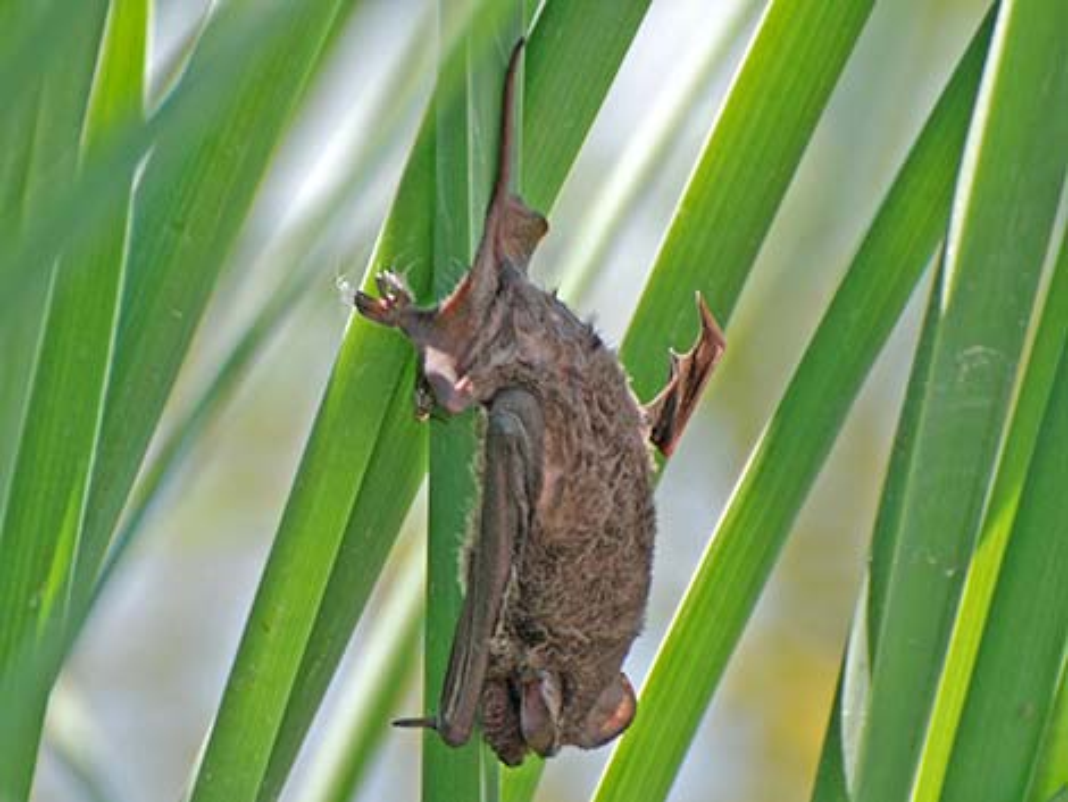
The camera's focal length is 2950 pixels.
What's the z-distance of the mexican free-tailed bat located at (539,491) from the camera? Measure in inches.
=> 15.1 in.
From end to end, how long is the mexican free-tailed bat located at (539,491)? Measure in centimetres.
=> It comes to about 9.0 cm.
